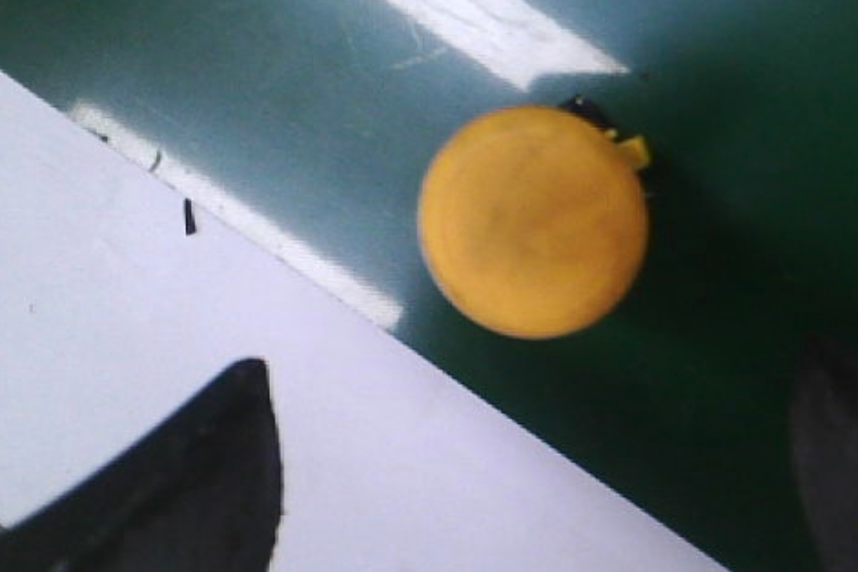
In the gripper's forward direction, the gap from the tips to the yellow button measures 37 mm.
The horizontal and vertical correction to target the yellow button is 2 mm to the left and 12 mm up.
